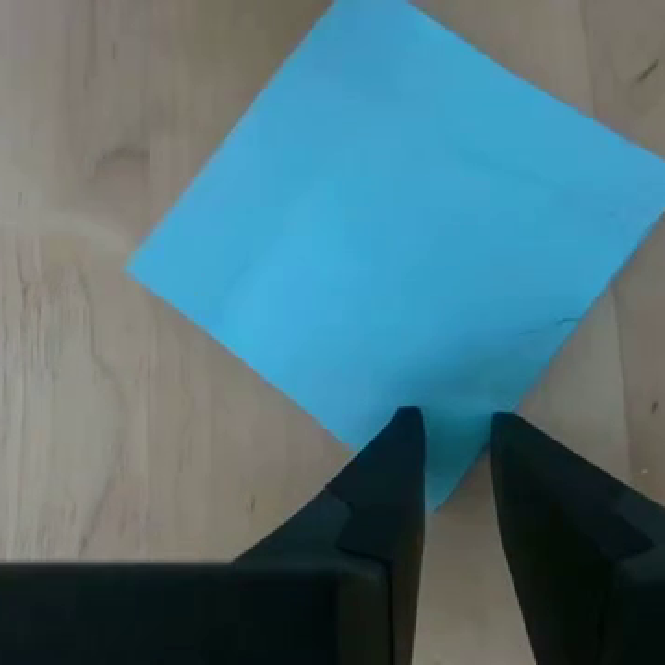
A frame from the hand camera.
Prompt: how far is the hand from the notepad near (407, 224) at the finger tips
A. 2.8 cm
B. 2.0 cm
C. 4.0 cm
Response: C.

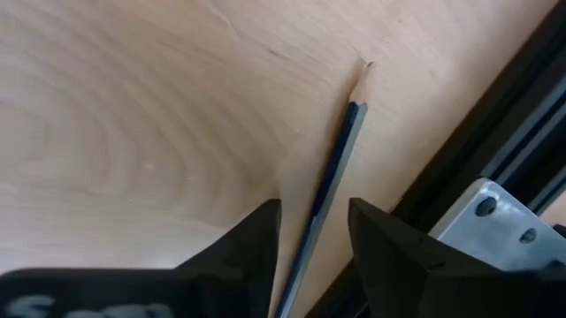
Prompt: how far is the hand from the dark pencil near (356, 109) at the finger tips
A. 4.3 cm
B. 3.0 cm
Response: A.

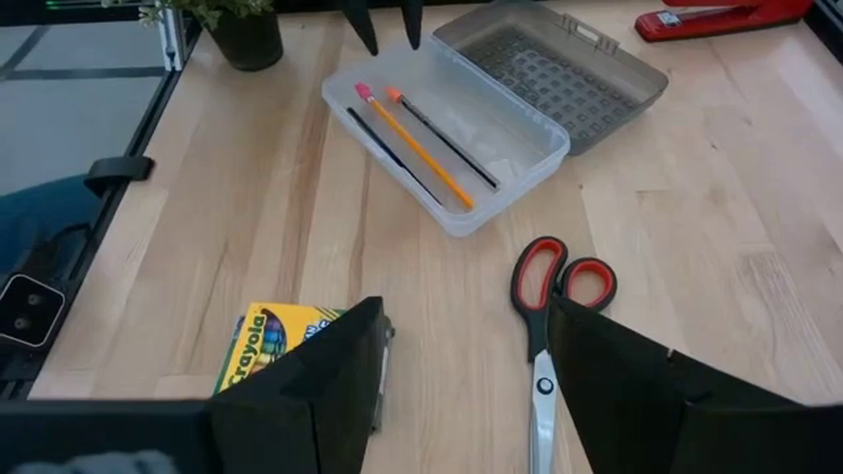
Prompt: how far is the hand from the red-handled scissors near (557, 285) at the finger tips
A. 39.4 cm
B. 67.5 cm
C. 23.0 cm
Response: C.

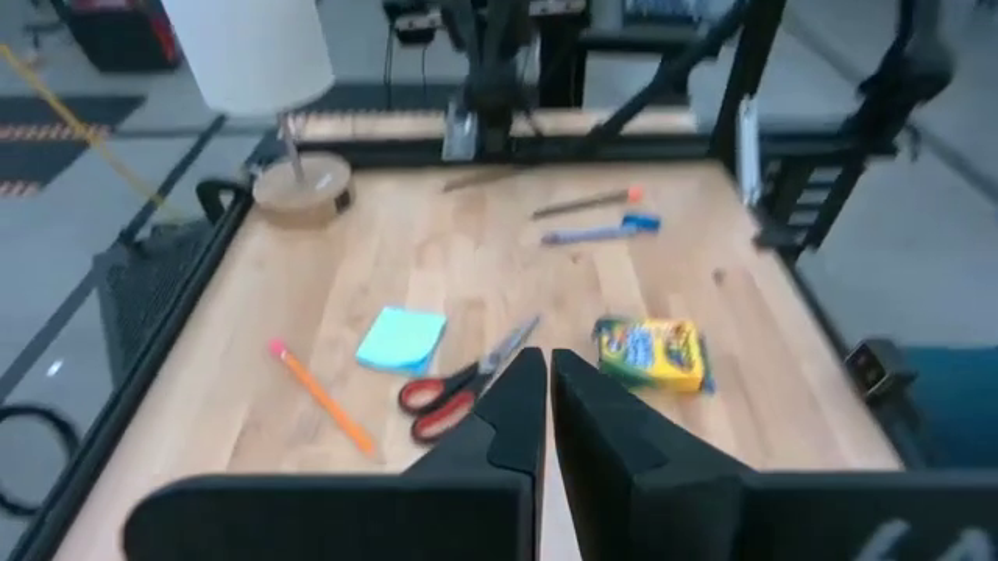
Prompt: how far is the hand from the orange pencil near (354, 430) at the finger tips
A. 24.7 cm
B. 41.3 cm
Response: B.

